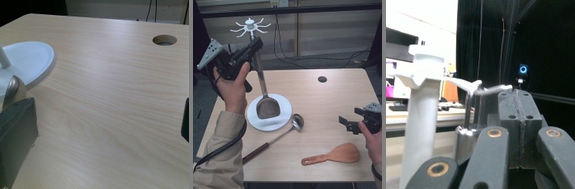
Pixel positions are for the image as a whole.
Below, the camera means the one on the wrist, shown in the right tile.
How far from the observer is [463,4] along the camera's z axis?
191.2 cm

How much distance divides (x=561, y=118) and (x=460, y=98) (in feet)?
4.12

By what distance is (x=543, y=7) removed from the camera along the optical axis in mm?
1332

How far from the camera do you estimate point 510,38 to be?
1379 millimetres

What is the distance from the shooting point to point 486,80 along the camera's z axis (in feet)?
4.99

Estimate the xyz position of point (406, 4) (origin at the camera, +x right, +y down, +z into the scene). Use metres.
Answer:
(-1.550, -1.891, 3.849)

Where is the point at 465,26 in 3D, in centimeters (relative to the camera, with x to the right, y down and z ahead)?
(-16.4, -76.2, 202.2)

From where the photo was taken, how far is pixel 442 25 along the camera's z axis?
440.7 cm

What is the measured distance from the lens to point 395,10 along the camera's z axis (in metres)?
3.77

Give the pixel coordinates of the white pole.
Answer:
(422, 126)

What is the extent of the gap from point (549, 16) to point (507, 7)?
13.18 inches

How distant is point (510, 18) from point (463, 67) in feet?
3.05

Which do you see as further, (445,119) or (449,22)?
(449,22)

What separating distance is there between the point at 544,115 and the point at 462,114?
2.543 ft

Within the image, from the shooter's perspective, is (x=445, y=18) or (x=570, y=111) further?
(x=445, y=18)

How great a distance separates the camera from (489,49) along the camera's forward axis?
151.4 cm

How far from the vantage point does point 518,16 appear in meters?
1.39

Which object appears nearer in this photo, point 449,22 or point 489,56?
point 489,56
